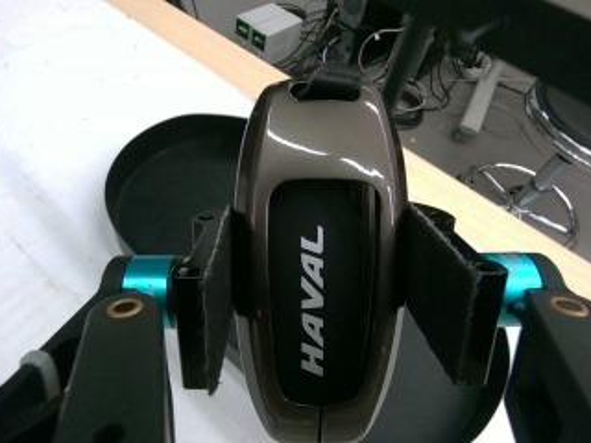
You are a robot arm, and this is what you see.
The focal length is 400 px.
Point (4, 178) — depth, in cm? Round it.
29 cm.
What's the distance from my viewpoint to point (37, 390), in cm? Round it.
6 cm.
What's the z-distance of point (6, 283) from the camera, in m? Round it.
0.25 m.
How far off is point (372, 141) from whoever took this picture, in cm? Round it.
9 cm.
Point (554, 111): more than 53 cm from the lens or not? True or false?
True.
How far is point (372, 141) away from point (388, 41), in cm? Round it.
178 cm.
